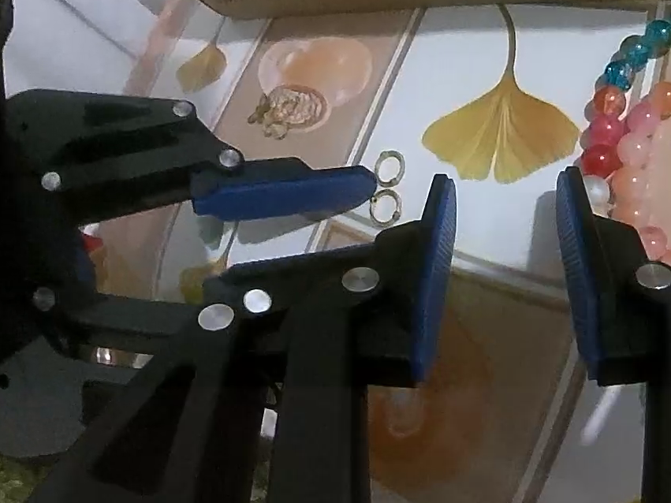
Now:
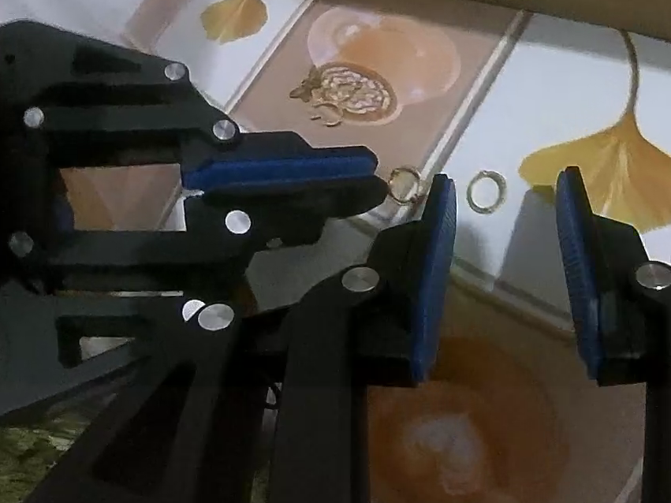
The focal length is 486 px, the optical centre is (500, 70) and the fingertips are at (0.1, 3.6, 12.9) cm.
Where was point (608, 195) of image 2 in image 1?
[495, 147]
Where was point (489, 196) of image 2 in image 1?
[392, 171]
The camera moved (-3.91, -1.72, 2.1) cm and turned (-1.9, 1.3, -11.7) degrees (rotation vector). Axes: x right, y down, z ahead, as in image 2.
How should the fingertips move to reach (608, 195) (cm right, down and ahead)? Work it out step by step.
Match in image 1: (495, 147)
Lens distortion: small
Corrected for the turn = (495, 147) rotated by (1.9, -1.3, 11.7) degrees = (470, 127)
Shift in x = 470 - 608 = -138 px
Pixels from centre = 470 - 500 = -30 px
Depth = (focal length × move right - pixels from centre × move ahead) / shift = (486 × (-3.91) - (-30) × 2.1) / (-138) = (-1900.26 - (-63)) / (-138) = -1837.26 / (-138) = 13.3 cm
Right of the camera ≈ 3.1 cm
Down from the camera ≈ 3.6 cm
From the fingertips = (right, down, depth) - fingertips = (3.1, 3.6, 13.3) - (0.1, 3.6, 12.9) = (3.0, 0.0, 0.4) cm
Is that point where the fingertips would close? maybe
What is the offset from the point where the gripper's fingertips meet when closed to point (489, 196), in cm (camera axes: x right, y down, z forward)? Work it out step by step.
Match in image 1: (392, 171)
Lens distortion: small
Corrected for the turn = (392, 171) rotated by (1.9, -1.3, 11.7) degrees = (364, 130)
Shift in x = 364 - 489 = -125 px
Pixels from centre = 364 - 500 = -136 px
Depth = (focal length × move right - pixels from centre × move ahead) / shift = (486 × (-3.91) - (-136) × 2.1) / (-125) = (-1900.26 - (-285.6)) / (-125) = -1614.66 / (-125) = 12.9 cm
Right of the camera = (x - centre x) × depth / focal length = (489 - 500) × 12.9 / 486 = -0.3 cm
Down from the camera = (y - centre y) × depth / focal length = (196 - 70) × 12.9 / 486 = 3.3 cm
From the fingertips = (right, down, depth) - fingertips = (-0.3, 3.3, 12.9) - (0.1, 3.6, 12.9) = (-0.4, -0.3, 0.0) cm
Is that point where the fingertips would close? yes
